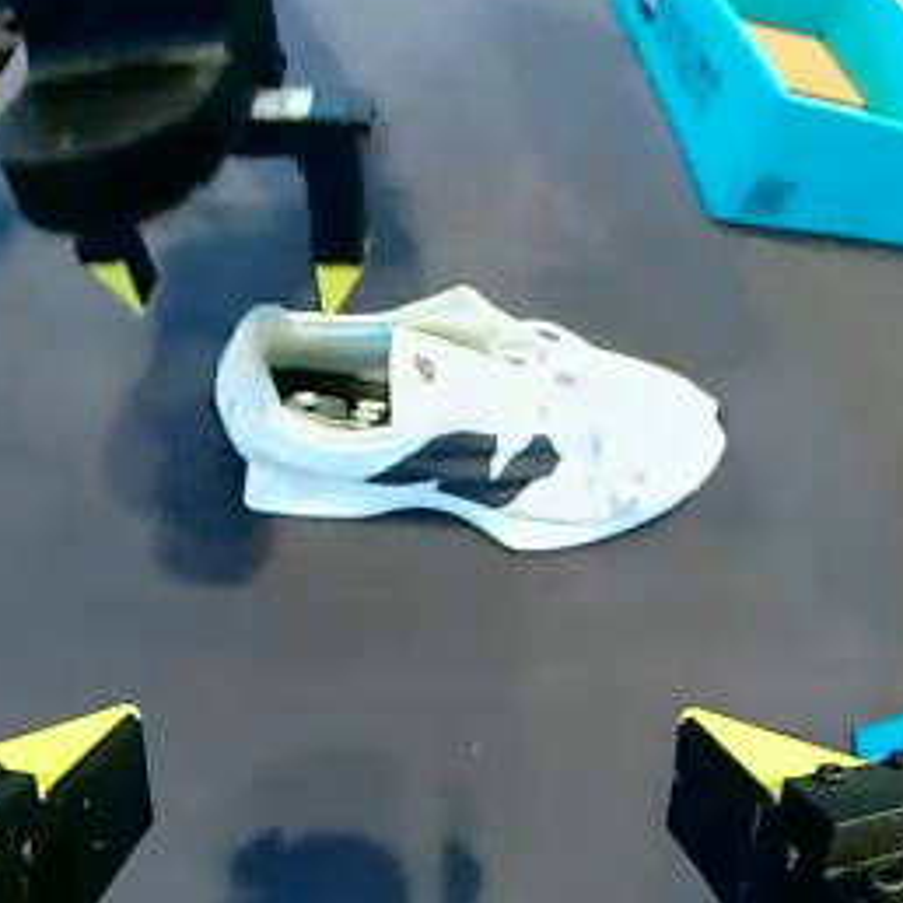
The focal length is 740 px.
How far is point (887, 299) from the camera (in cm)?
54.6
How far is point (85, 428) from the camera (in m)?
0.433
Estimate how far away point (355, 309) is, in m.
0.486
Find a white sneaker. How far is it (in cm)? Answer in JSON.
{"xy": [477, 414], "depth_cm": 35.3}
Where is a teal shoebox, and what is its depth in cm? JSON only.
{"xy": [820, 110], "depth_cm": 43.6}
